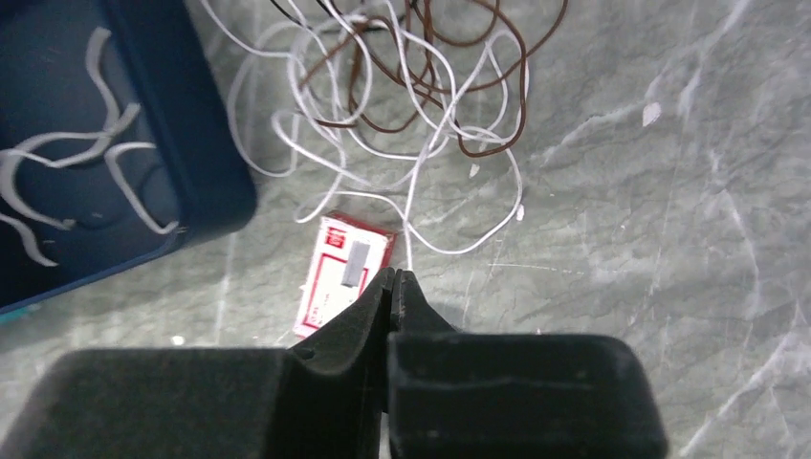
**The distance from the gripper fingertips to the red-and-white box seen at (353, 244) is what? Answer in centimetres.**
7.1 centimetres.

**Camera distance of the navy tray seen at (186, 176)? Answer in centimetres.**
The camera is 18.6 centimetres from the navy tray.

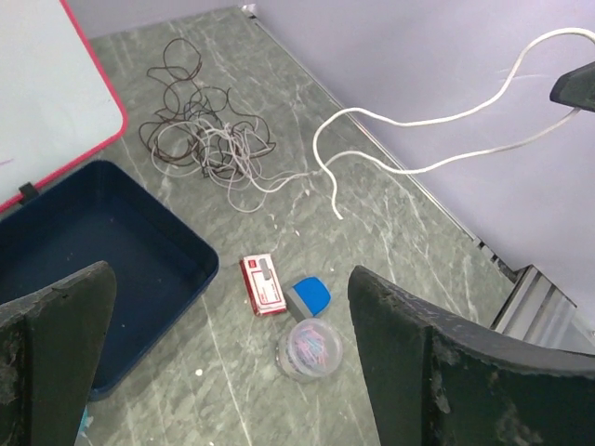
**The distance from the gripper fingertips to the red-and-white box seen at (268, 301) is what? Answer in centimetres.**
32.7 centimetres.

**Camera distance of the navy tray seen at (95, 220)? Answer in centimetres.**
The camera is 46.3 centimetres from the navy tray.

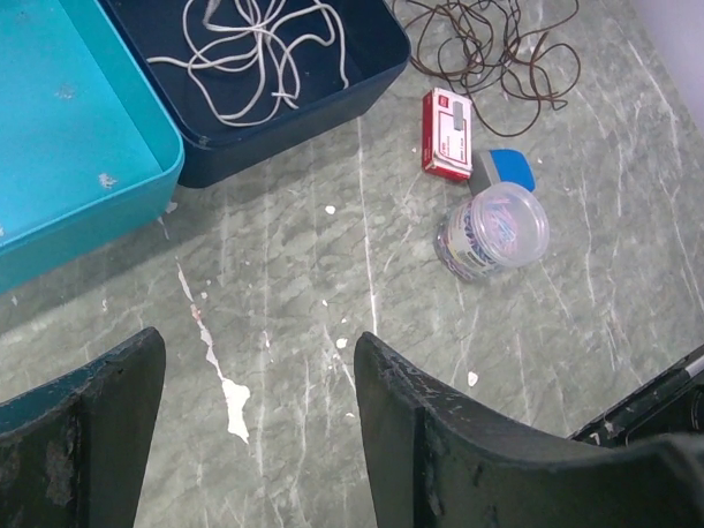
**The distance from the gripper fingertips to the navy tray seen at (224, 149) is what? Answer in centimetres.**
16.3 centimetres.

